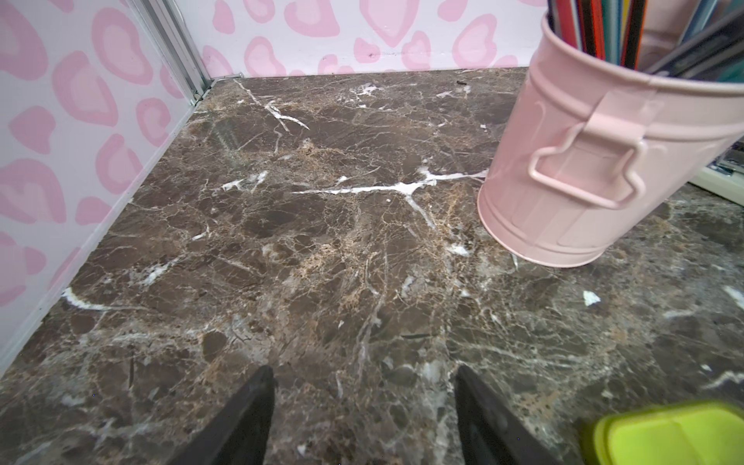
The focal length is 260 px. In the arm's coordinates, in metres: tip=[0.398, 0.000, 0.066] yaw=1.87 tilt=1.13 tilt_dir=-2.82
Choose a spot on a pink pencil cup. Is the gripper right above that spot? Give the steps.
Pink pencil cup: pixel (613, 133)
Where the gripper would land: (369, 400)
Error right in the picture ≈ 0.102 m
Error up in the picture ≈ 0.074 m
Picture right, in the arm's axes = (cos(yaw), sin(yaw)) = (cos(1.87), sin(1.87)) = (-0.295, 0.956)
Picture up, in the arm's axes = (-sin(yaw), cos(yaw)) = (-0.956, -0.295)
Move = error right × picture right + error up × picture up = 0.102 × (-0.295, 0.956) + 0.074 × (-0.956, -0.295) = (-0.101, 0.076) m
New position = tip + move = (0.398, 0.000) + (-0.101, 0.076) = (0.297, 0.076) m
Distance to move = √((-0.101)² + 0.076²) = 0.126 m
Lined up (within 0.02 m)? 0.126 ≥ 0.02, so no
